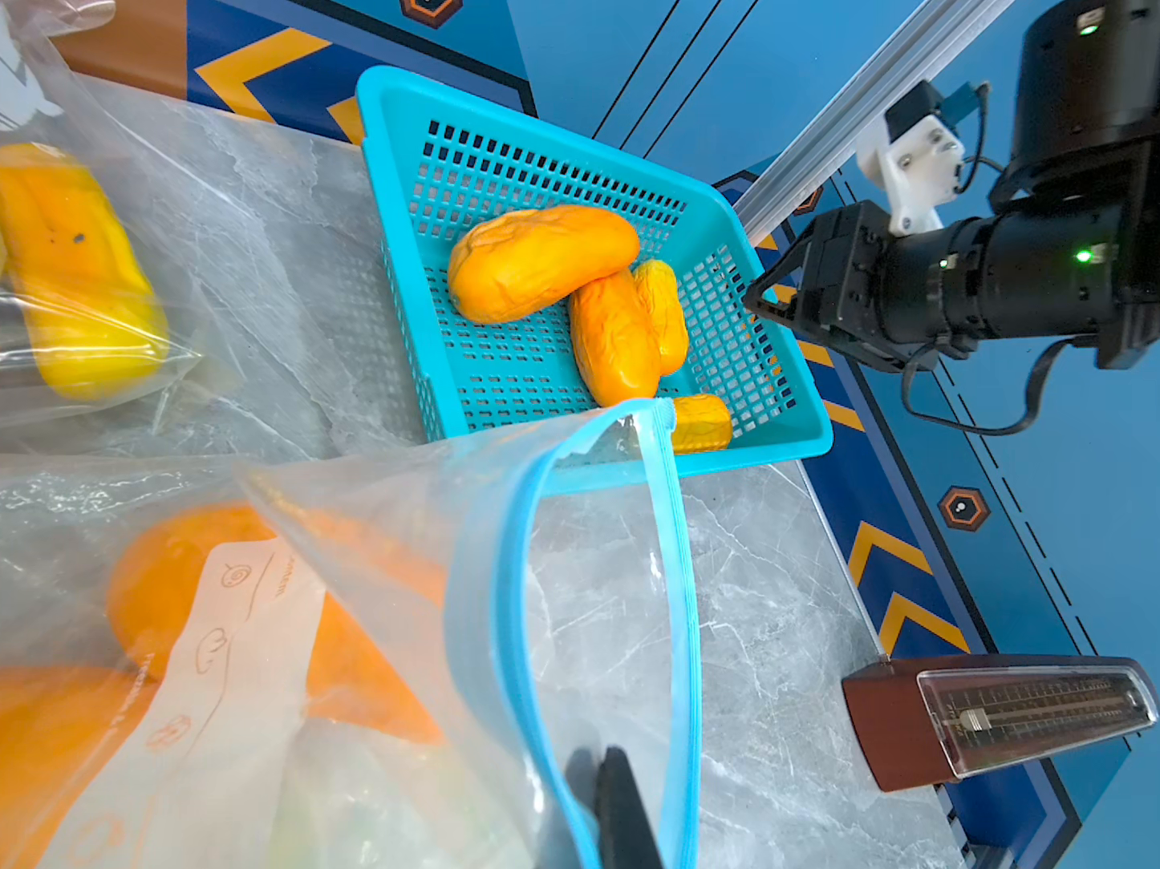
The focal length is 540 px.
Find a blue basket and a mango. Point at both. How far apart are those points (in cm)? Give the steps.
Blue basket: at (465, 162), depth ≈ 37.6 cm
Mango: at (96, 322), depth ≈ 23.7 cm
Offset in the image plane ≈ 19.0 cm
Depth offset = 37.6 − 23.7 = 13.9 cm
Distance = √(offset in the image plane² + depth offset²) = √(19.0² + 13.9²) = 23.5 cm
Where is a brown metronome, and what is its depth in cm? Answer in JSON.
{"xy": [957, 716], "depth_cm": 44.8}
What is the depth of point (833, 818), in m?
0.439
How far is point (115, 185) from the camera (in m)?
0.309
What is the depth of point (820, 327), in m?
0.317
